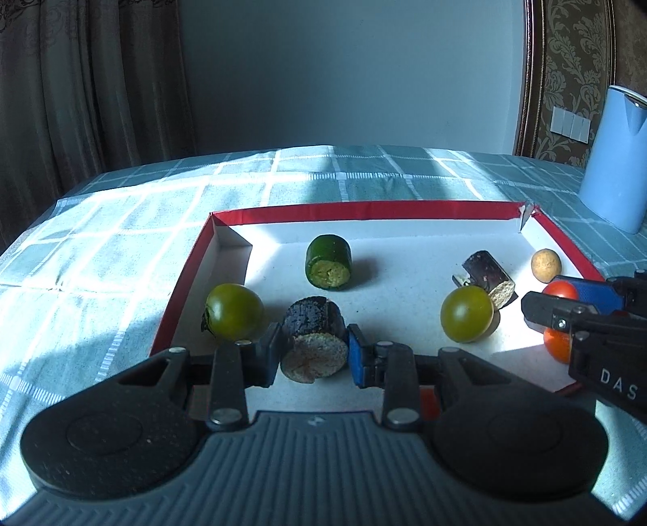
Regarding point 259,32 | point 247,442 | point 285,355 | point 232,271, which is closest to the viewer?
point 247,442

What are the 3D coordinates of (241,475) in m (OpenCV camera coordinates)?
(-0.013, 0.039, 0.043)

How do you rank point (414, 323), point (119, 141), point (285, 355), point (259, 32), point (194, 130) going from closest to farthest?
point (285, 355) → point (414, 323) → point (119, 141) → point (259, 32) → point (194, 130)

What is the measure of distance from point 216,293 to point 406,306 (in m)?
0.125

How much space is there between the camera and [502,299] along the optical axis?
183 mm

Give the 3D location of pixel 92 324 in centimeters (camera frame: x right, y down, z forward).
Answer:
(-17.4, 5.3, 18.4)

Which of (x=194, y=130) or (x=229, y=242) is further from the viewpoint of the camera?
(x=194, y=130)

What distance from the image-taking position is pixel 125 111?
2.322 ft

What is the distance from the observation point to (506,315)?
0.188 metres

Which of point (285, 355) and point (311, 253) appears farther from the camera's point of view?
point (311, 253)

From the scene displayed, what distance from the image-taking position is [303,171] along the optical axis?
16.18 inches

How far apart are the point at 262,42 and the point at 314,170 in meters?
0.804

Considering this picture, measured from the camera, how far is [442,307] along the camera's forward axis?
0.566ft

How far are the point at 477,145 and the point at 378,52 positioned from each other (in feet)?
1.542

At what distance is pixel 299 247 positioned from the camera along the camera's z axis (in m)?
0.257

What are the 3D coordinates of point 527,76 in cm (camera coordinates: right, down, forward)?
(65.6, -55.6, 63.3)

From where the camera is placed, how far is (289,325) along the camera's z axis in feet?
0.463

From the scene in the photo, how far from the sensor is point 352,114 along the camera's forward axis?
972 millimetres

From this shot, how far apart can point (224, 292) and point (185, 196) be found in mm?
241

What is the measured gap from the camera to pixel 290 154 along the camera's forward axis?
480 mm

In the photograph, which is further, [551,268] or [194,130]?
[194,130]

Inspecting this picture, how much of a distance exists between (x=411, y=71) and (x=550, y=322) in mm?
984

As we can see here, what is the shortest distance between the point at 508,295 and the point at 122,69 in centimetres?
104.7
